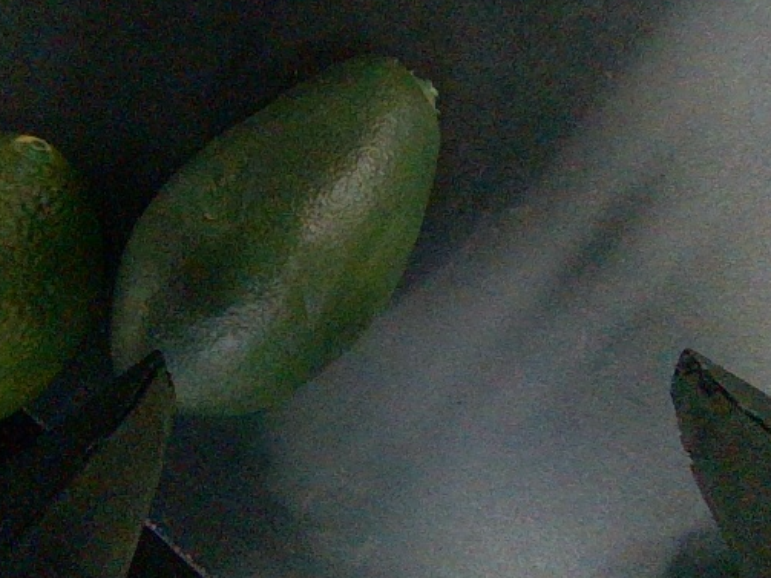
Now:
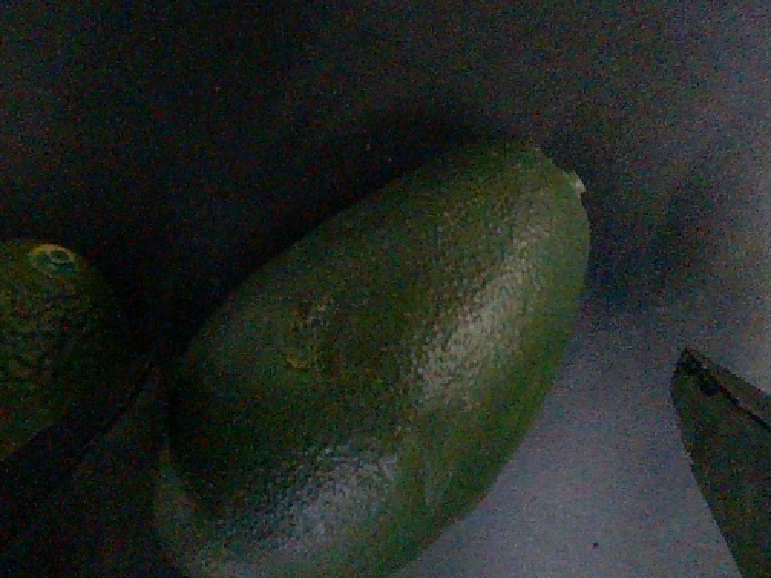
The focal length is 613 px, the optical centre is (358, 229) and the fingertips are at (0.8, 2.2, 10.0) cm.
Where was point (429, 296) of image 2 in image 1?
[306, 162]
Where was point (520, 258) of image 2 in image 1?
[373, 135]
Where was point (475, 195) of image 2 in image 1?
[344, 91]
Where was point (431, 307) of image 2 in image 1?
[307, 170]
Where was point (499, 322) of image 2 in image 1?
[357, 181]
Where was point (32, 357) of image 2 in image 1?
[16, 216]
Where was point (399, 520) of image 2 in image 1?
[287, 327]
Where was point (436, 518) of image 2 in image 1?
[316, 329]
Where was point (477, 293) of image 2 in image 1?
[340, 160]
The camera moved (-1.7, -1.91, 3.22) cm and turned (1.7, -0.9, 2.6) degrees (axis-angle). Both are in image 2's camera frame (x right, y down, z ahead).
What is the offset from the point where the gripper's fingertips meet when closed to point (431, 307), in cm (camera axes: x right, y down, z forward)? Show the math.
Match in image 1: (307, 170)
Lens distortion: small
Corrected for the turn = (307, 170) rotated by (-1.7, 0.9, -2.6) degrees = (315, 191)
Disparity in x = 315 - 431 = -116 px
Pixels from centre = 315 - 358 = -43 px
Depth = (focal length * move right - pixels from centre * move ahead) / disparity = (613 * (-1.7) - (-43) * 3.22) / (-116) = (-1042.1 - (-138.46)) / (-116) = -903.64 / (-116) = 7.8 cm
Right of the camera = (x - centre x) * depth / focal length = (431 - 358) * 7.8 / 613 = 0.9 cm
Down from the camera = (y - centre y) * depth / focal length = (307 - 229) * 7.8 / 613 = 1.0 cm
From the fingertips = (right, down, depth) - fingertips = (0.9, 1.0, 7.8) - (0.8, 2.2, 10.0) = (0.1, -1.2, -2.2) cm
Between the fingers? no
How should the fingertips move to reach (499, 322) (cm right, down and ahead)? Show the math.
Match in image 1: (357, 181)
Lens distortion: small
Corrected for the turn = (357, 181) rotated by (-1.7, 0.9, -2.6) degrees = (365, 199)
Disparity in x = 365 - 499 = -134 px
Pixels from centre = 365 - 358 = 7 px
Depth = (focal length * move right - pixels from centre * move ahead) / disparity = (613 * (-1.7) - 7 * 3.22) / (-134) = (-1042.1 - 22.54) / (-134) = -1064.64 / (-134) = 7.9 cm
Right of the camera = (x - centre x) * depth / focal length = (499 - 358) * 7.9 / 613 = 1.8 cm
Down from the camera = (y - centre y) * depth / focal length = (322 - 229) * 7.9 / 613 = 1.2 cm
From the fingertips = (right, down, depth) - fingertips = (1.8, 1.2, 7.9) - (0.8, 2.2, 10.0) = (1.0, -1.0, -2.1) cm
Between the fingers? no
